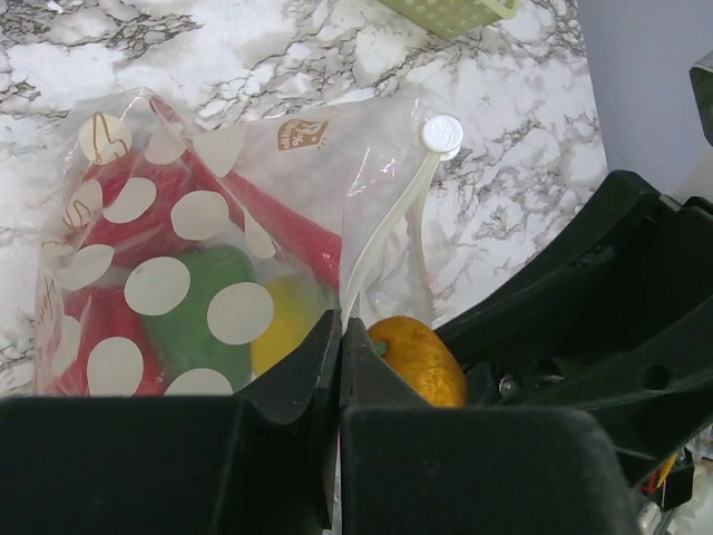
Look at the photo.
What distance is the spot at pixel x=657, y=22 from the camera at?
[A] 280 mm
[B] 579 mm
B
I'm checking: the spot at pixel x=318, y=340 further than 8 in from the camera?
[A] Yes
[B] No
B
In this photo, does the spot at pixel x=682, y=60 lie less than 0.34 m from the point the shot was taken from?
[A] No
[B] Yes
A
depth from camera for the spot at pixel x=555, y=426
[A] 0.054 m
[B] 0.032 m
B
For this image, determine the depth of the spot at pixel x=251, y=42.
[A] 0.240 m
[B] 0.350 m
B
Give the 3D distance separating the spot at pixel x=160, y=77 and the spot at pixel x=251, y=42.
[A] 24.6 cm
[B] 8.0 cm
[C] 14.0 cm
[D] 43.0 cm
B
